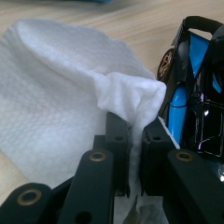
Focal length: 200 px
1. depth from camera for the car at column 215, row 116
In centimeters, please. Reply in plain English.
The car at column 215, row 116 lies at roughly 9.9 cm from the camera.
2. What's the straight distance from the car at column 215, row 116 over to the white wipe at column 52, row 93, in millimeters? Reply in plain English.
From the car at column 215, row 116 to the white wipe at column 52, row 93 it is 80 mm.
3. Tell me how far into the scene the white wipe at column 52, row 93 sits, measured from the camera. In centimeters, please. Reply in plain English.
From the lens, the white wipe at column 52, row 93 is about 9.9 cm away.
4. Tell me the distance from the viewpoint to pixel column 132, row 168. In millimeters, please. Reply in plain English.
Relative to the camera, pixel column 132, row 168 sits at a depth of 82 mm.
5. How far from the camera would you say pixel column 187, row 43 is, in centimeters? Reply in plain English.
Pixel column 187, row 43 sits 11.8 cm from the camera.
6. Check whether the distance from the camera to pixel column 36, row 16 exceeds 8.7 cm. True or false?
true
